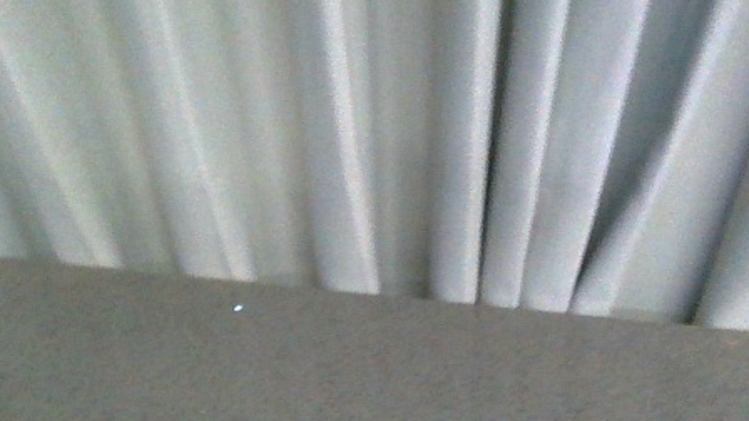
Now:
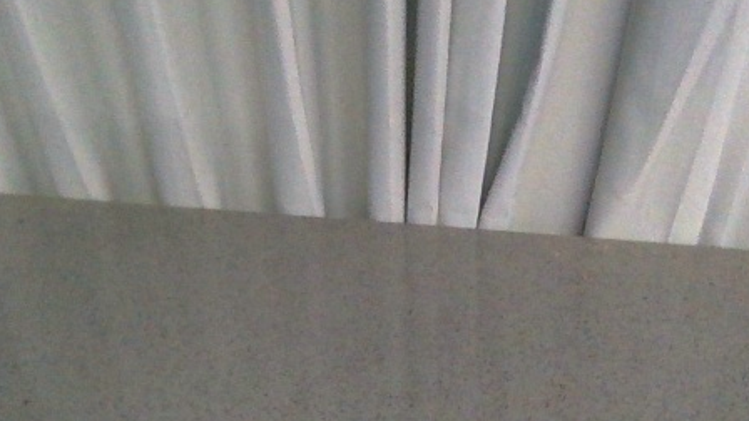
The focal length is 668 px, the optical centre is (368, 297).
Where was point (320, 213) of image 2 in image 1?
[374, 289]
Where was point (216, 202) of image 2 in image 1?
[247, 274]
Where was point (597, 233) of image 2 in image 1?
[720, 321]
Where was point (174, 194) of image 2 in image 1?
[197, 263]
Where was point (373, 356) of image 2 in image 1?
out of view
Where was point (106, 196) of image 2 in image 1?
[114, 262]
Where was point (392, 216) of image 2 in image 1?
[463, 296]
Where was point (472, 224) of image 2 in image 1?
[562, 308]
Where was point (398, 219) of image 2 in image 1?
[470, 300]
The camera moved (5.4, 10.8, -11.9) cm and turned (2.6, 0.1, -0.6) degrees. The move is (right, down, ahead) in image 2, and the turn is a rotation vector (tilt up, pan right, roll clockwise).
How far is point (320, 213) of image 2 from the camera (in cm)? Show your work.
Match in image 1: (374, 289)
Lens distortion: small
Without the rotation = (374, 289) rotated by (-2.6, -0.1, 0.6) degrees = (373, 319)
Parallax in y = 319 - 213 = 106 px
Pixels from centre = 319 - 297 = 22 px
Depth = (focal length * move down - pixels from centre * move ahead) / parallax = (668 * 10.8 - 22 * (-11.9)) / 106 = (7214.4 - (-261.8)) / 106 = 7476.2 / 106 = 70.5 cm
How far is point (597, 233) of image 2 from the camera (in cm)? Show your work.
Match in image 1: (720, 321)
Lens distortion: small
Without the rotation = (720, 321) rotated by (-2.6, -0.1, 0.6) degrees = (719, 355)
Parallax in x = 719 - 597 = 122 px
Pixels from centre = 719 - 368 = 351 px
Depth = (focal length * move right - pixels from centre * move ahead) / parallax = (668 * 5.4 - 351 * (-11.9)) / 122 = (3607.2 - (-4176.9)) / 122 = 7784.1 / 122 = 63.8 cm
